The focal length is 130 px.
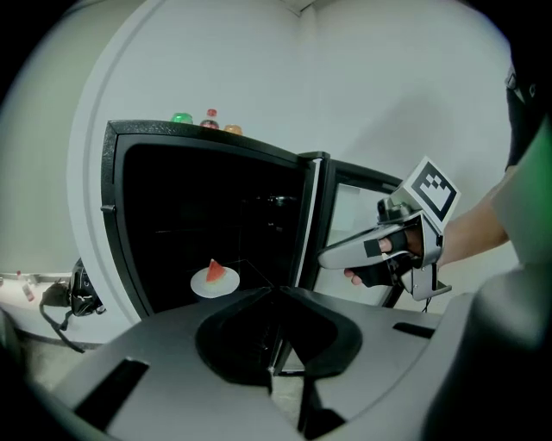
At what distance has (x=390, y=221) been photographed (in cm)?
14.6

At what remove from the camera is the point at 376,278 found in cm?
16.1

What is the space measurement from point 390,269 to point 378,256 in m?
0.050

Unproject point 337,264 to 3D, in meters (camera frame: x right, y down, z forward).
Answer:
(0.083, 0.059, 0.161)

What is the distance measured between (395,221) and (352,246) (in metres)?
0.069

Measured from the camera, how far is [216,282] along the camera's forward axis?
1.379 feet

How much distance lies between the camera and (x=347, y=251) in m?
0.153

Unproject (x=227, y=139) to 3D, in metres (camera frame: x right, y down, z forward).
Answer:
(-0.077, -0.129, 0.179)

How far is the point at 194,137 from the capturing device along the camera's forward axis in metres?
0.150

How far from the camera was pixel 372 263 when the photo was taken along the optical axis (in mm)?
137

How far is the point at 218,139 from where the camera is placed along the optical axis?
171 millimetres

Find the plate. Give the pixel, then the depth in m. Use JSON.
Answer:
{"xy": [216, 285], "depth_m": 0.408}

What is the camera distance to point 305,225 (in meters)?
0.299
